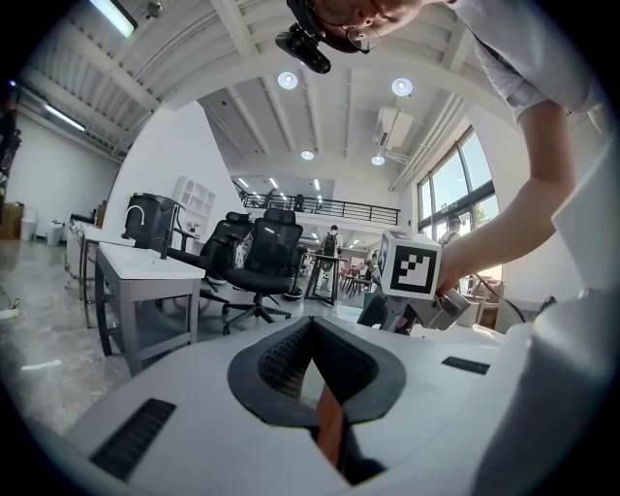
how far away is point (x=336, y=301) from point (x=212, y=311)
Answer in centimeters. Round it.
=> 210 cm
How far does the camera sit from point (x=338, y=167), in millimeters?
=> 6590 mm
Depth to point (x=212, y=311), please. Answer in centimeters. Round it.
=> 121 cm
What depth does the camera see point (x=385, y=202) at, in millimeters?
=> 6567 mm
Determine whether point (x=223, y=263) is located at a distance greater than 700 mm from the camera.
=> yep
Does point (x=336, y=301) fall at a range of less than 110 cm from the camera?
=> nope
